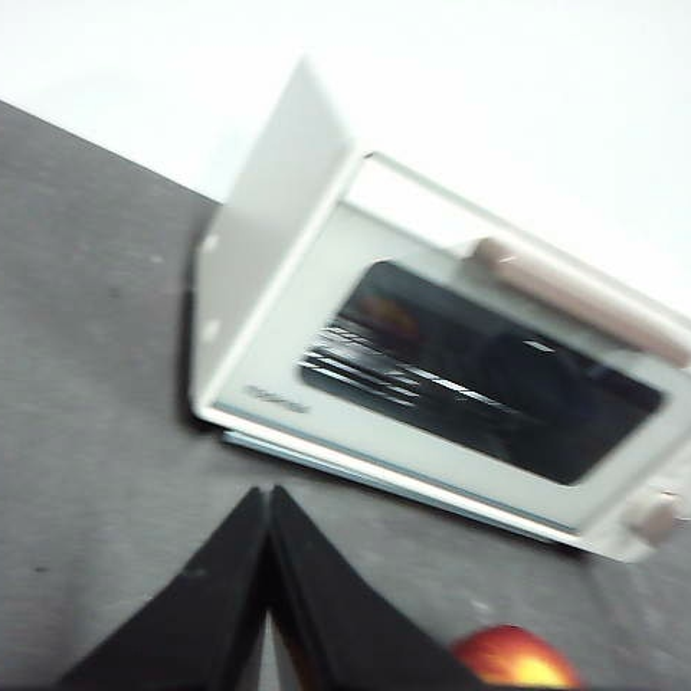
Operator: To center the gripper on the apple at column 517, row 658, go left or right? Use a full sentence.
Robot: For alignment with the apple at column 517, row 658, the direction of travel is right.
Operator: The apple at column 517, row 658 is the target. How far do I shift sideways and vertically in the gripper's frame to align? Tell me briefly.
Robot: It's 113 millimeters right and 169 millimeters down.
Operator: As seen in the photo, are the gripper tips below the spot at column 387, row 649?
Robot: No.
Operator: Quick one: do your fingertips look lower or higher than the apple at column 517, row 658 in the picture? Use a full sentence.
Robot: In the picture, the fingertips appear higher than the apple at column 517, row 658.
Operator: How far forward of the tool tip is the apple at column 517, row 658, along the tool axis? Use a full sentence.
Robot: Counting only the direction the gripper points, the apple at column 517, row 658 is ahead of the jaw tips by 127 millimeters.
